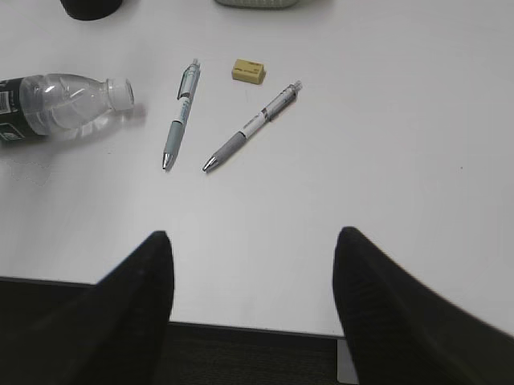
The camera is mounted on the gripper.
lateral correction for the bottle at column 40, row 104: 19.6 centimetres left.
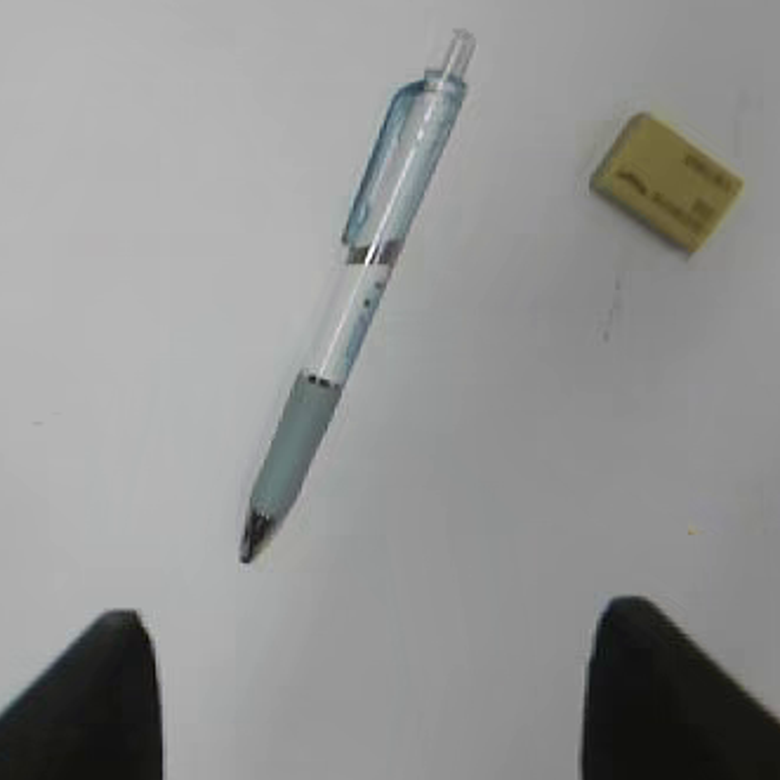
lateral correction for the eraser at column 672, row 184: 7.8 centimetres right.
